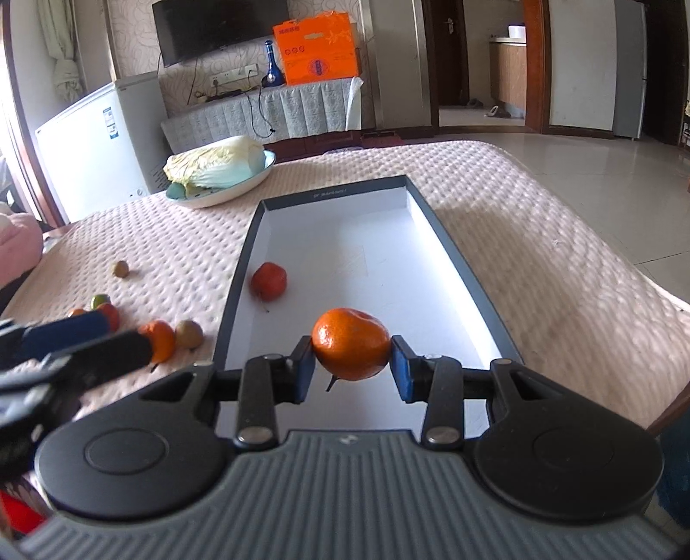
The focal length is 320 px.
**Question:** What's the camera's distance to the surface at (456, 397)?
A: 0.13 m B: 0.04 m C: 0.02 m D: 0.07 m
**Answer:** D

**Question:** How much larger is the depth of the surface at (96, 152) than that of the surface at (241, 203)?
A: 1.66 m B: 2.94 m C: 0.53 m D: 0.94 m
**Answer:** D

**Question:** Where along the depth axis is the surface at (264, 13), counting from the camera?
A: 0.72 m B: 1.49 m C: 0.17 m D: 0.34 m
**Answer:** B

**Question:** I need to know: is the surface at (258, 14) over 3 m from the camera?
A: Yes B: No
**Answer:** B

